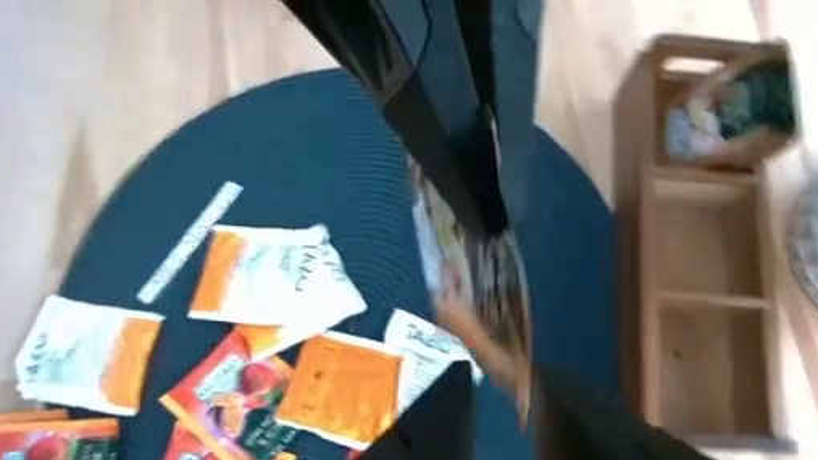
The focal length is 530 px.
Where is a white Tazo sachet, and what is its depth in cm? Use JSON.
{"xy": [83, 357], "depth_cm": 32.5}
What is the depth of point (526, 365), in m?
0.12
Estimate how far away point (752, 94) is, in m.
0.30
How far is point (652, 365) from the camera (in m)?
0.29
